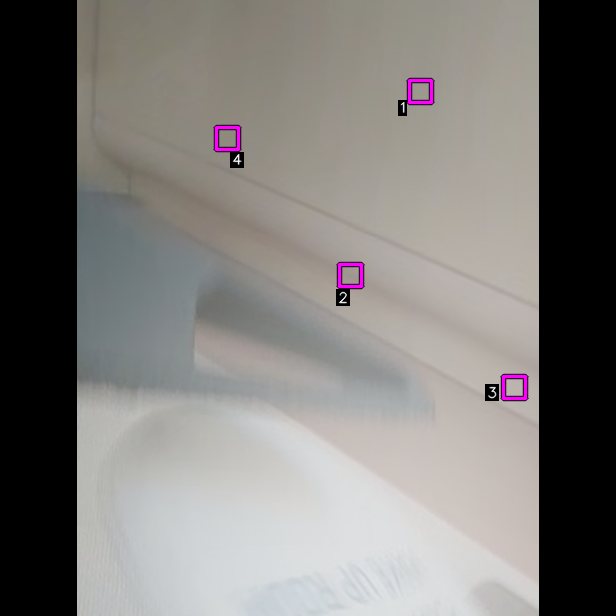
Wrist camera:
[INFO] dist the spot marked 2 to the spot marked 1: 18.5 centimeters.
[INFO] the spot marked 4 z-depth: 82.6 centimeters.
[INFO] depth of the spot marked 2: 74.7 centimeters.
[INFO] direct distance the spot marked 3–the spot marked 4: 40.2 centimeters.
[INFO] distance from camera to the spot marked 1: 64.3 centimeters.
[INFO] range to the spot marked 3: 64.4 centimeters.
